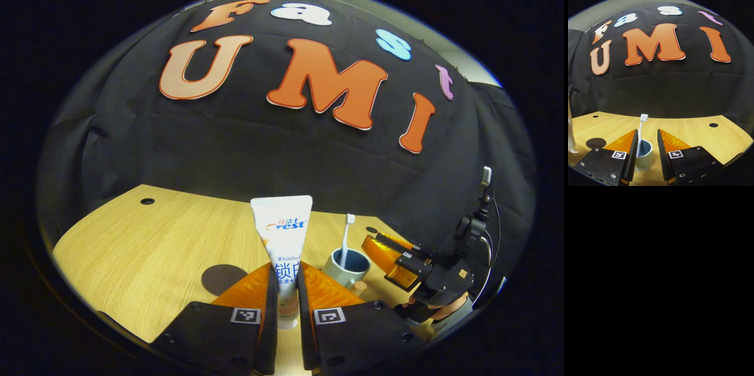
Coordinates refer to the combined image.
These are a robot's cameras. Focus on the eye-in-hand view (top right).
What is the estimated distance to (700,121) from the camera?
1.382 ft

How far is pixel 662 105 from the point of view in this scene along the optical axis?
19.23 inches

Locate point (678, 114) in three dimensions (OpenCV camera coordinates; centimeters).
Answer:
(11.3, 14.8, 48.9)

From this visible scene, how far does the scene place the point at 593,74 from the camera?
50.2 centimetres

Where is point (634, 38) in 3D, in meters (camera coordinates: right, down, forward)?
(-0.143, -0.381, 0.380)

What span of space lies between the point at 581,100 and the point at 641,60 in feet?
2.12

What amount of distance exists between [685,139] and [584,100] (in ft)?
2.69

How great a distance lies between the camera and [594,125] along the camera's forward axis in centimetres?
34.3

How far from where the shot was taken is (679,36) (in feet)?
1.15

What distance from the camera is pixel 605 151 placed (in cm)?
4.9

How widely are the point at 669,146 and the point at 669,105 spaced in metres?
0.40

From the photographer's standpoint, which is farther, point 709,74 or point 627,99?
point 627,99

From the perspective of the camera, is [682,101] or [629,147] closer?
[629,147]

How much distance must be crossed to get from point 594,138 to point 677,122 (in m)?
0.45

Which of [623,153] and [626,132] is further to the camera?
[626,132]

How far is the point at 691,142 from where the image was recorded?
251mm

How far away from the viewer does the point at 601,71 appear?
0.48 meters
